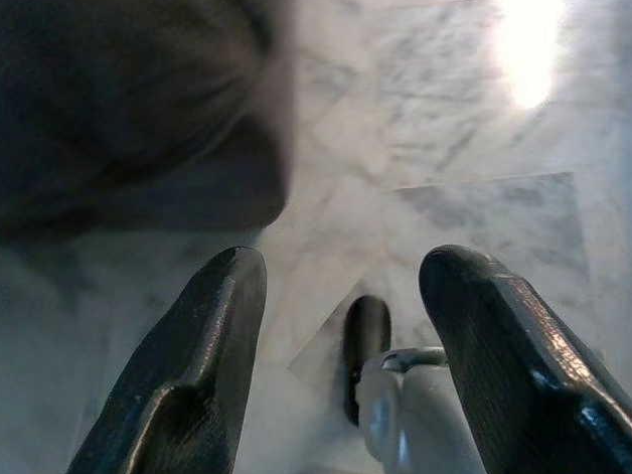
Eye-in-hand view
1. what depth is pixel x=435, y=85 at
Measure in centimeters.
67.8
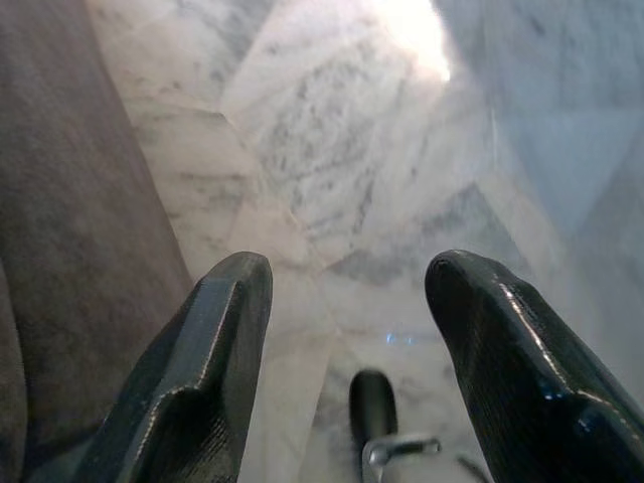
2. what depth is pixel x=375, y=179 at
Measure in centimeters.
69.2
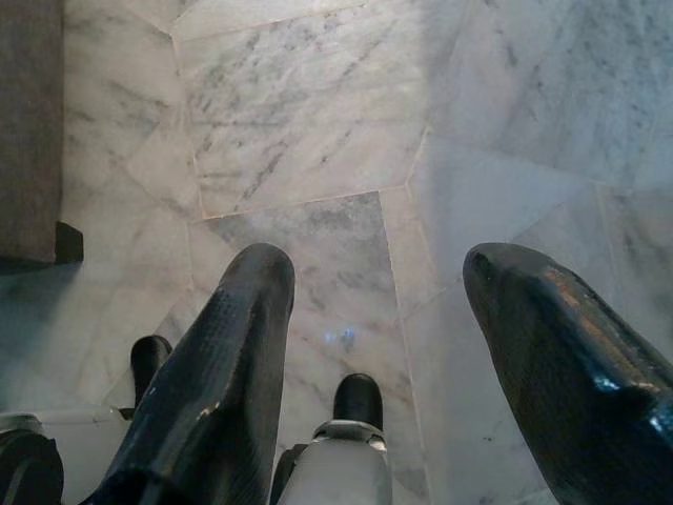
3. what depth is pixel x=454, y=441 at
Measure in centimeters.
62.5
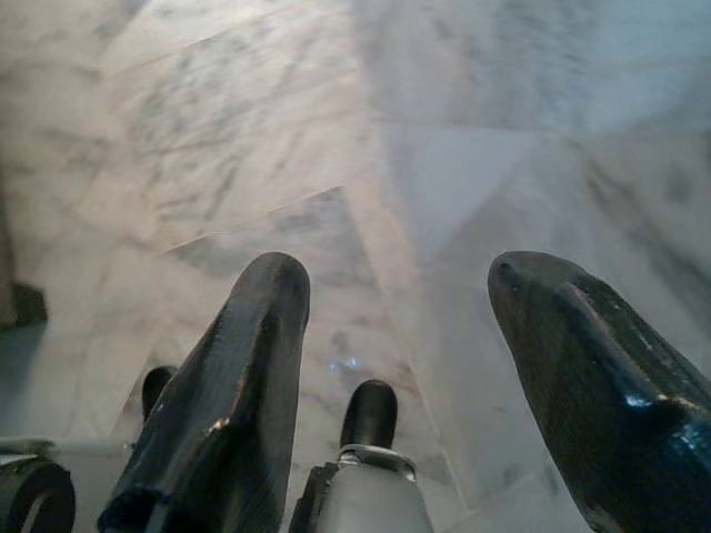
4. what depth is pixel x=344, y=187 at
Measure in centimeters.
68.8
